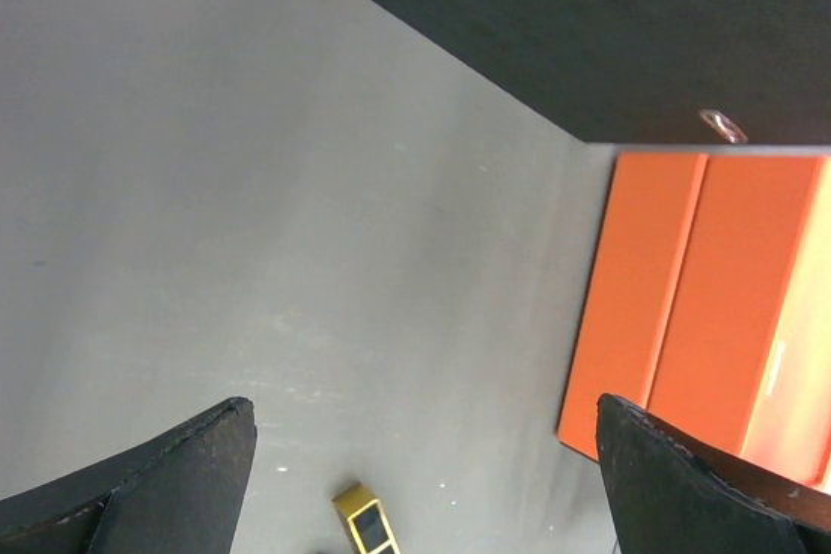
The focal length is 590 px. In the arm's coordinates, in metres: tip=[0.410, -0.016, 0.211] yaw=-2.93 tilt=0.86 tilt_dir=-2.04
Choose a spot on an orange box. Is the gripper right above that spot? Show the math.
Orange box: at (654, 196)
Going straight down, the gripper lands at: (208, 299)
Gap right in the picture ≈ 0.300 m
Gap up in the picture ≈ 0.048 m
Picture right, in the arm's axes = (cos(yaw), sin(yaw)) = (cos(-2.93), sin(-2.93)) = (-0.978, -0.210)
Picture up, in the arm's axes = (-sin(yaw), cos(yaw)) = (0.210, -0.978)
Move = gap right · picture right + gap up · picture up = 0.300 · (-0.978, -0.210) + 0.048 · (0.210, -0.978) = (-0.283, -0.110) m
Target = tip + move = (0.410, -0.016) + (-0.283, -0.110) = (0.127, -0.126) m
Distance to move = √((-0.283)² + (-0.110)²) = 0.304 m
Lined up (within 0.02 m)? 0.304 ≥ 0.02, so no
